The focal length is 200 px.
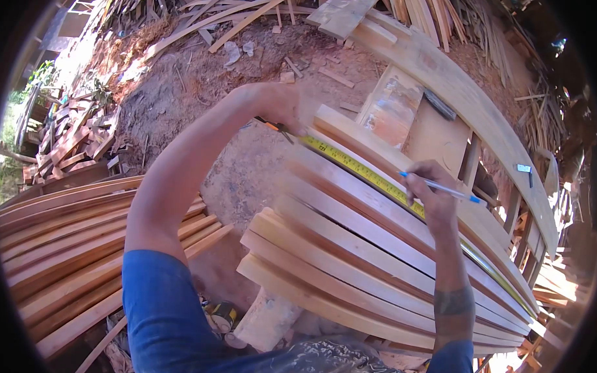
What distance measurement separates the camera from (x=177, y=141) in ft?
0.670

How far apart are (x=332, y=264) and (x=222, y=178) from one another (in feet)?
3.609

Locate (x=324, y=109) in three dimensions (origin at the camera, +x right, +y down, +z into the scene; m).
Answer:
(0.049, -0.148, 0.362)

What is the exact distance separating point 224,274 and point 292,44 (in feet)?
5.787

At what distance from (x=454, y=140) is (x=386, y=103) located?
0.289 metres

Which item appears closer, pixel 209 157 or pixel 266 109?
pixel 209 157

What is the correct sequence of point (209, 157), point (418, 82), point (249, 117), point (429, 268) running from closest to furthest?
point (209, 157) → point (249, 117) → point (429, 268) → point (418, 82)

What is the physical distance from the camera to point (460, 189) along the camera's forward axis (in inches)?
19.64

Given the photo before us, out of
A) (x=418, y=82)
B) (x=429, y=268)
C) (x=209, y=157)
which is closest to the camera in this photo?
(x=209, y=157)

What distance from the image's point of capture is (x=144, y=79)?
1.151m

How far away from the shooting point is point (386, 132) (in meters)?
0.457

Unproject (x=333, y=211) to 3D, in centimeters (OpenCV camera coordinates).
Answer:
(6.5, 4.7, 36.9)

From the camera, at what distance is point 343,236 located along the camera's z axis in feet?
1.200

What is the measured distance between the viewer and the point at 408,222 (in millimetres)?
358

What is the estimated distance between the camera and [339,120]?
0.359 meters

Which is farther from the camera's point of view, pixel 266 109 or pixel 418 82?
pixel 418 82

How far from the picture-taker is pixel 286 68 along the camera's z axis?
4.199 feet

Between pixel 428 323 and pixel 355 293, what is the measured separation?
0.864 feet

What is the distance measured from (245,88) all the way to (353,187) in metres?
0.254

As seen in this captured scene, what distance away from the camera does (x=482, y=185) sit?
72.8 centimetres

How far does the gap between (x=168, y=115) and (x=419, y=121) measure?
1.489m

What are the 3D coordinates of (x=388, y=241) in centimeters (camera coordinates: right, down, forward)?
(18.0, 10.9, 36.1)
